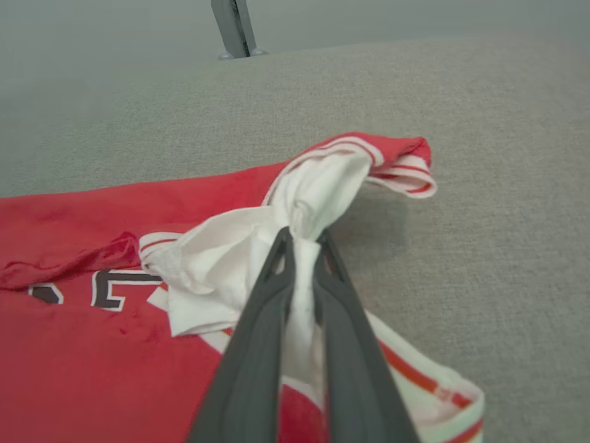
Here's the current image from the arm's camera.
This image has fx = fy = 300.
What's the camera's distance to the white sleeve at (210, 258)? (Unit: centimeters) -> Roughly 13.6 centimeters from the viewpoint.
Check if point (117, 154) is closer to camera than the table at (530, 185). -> No.
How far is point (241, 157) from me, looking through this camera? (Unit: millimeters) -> Depth: 225 millimeters.
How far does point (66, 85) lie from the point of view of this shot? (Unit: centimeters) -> It's about 37.4 centimeters away.
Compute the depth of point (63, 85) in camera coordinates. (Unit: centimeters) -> 37.6 centimeters.
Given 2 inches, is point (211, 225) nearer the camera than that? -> No.
